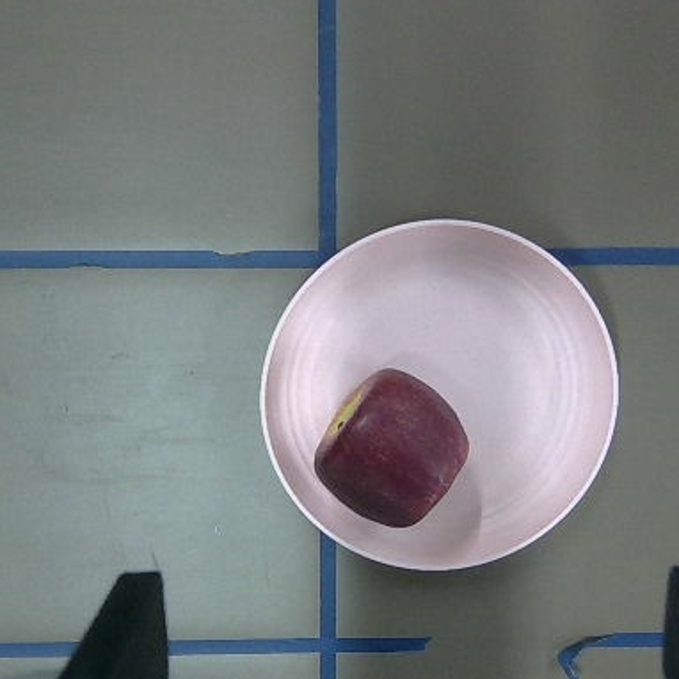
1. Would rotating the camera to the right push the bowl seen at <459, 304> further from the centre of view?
No
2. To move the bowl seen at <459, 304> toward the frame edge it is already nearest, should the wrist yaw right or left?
Left
